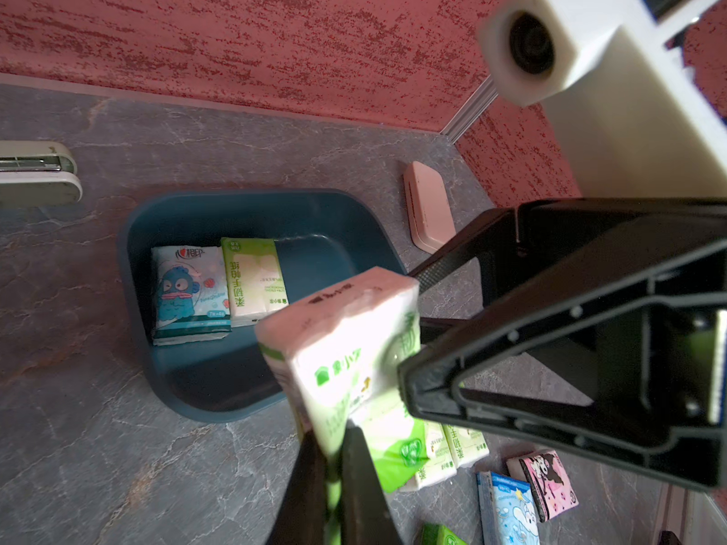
**Question:** Determine whether pixel (x=376, y=31) or pixel (x=508, y=502) is closer to the camera.
**Answer:** Pixel (x=508, y=502) is nearer the lens.

**Question:** How far back from the lens is the green-and-white packet at (x=343, y=359) in centimeters?
**Answer:** It's 8.3 cm away.

**Question:** Are the camera and the storage box at (x=315, y=222) separated by more than 20 cm? Reply YES or NO.
**Answer:** YES.

**Question:** What's the distance from my viewpoint to pixel (x=436, y=142) in centimeters?
**Answer:** Maybe 69.2 cm.

**Question:** For this image, is pixel (x=265, y=163) less than 59 cm away from the camera? Reply YES or NO.
**Answer:** YES.

